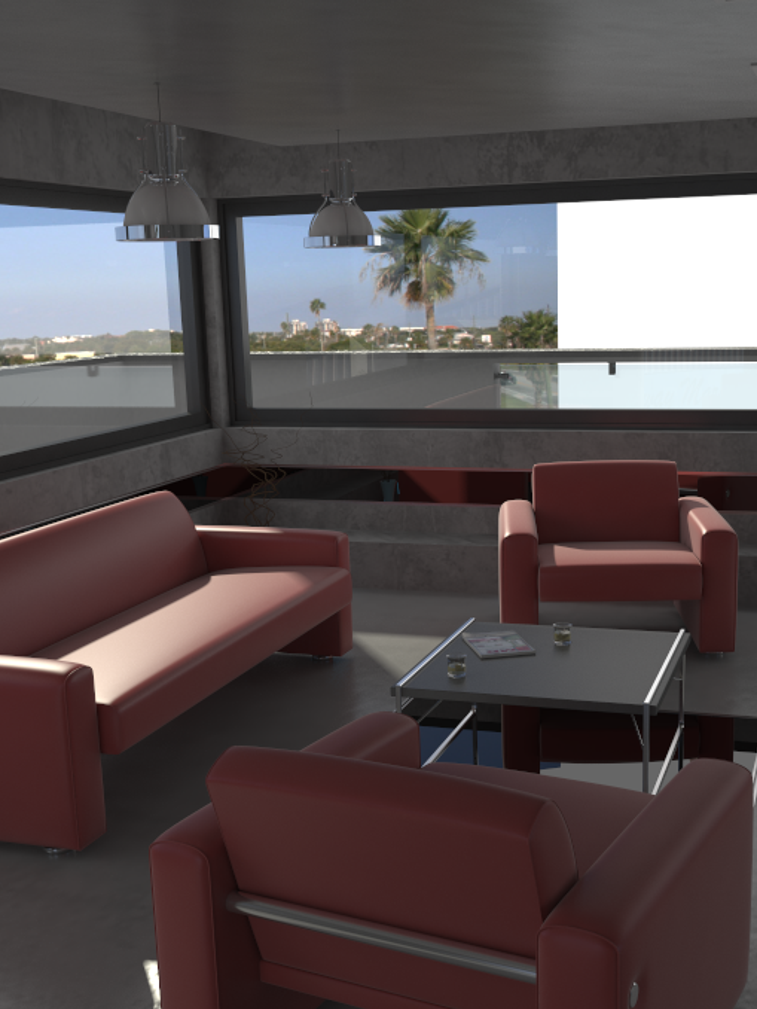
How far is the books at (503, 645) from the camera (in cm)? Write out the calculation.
Edges: (468, 645), (529, 644)
Actual size ≈ 25.5 cm
Size in pixels = sqrt((529 - 468)^2 + (645 - 644)^2) = 61 px
Focal length ≈ 1320 px
Distance = focal length * actual size / size in pixels = 1320 * 25.5 / 61 = 551.8 cm
